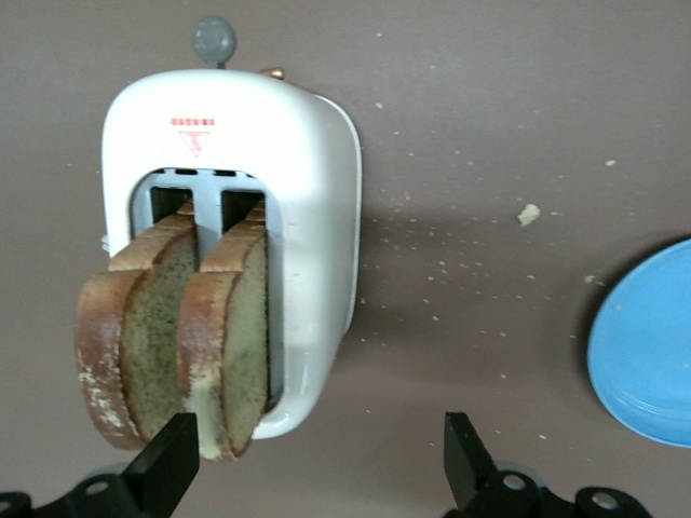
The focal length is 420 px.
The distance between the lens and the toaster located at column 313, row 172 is 0.221 m.
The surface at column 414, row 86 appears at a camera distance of 0.345 m.
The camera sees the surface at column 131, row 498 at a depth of 0.100 m.
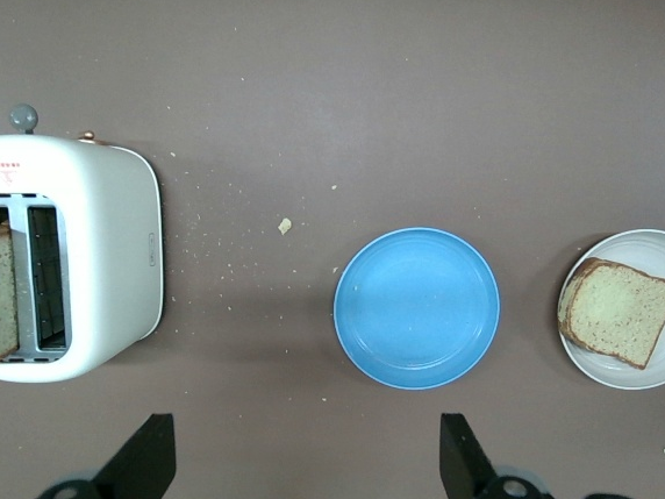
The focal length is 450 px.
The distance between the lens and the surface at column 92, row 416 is 0.577 m.
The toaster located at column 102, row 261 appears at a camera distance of 0.407 m.
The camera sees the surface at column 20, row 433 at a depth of 0.579 m.
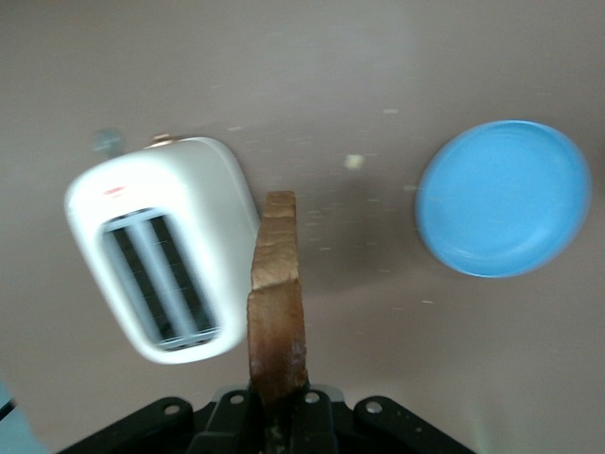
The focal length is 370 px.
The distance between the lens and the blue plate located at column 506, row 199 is 0.465 m.
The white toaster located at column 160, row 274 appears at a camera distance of 0.361 m.
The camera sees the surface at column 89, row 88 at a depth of 0.463 m.
